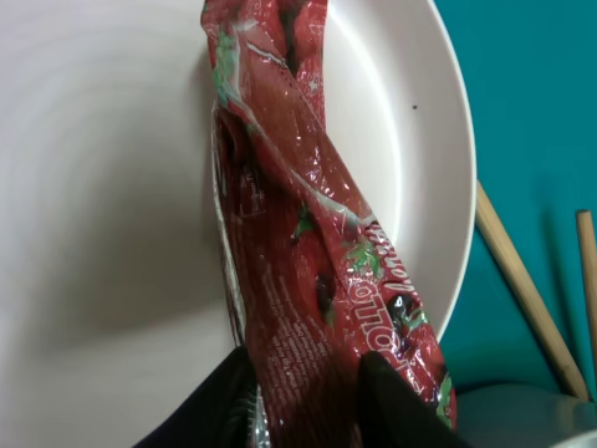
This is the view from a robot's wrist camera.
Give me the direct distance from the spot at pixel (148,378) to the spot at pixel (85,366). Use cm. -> 1.8 cm
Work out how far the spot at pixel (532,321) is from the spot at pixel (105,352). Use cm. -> 14.1 cm
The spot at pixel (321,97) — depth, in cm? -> 11.0 cm
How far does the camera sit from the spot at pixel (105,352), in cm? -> 11.5 cm
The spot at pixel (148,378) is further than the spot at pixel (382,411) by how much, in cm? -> 5.3 cm
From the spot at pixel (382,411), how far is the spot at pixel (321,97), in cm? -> 7.9 cm
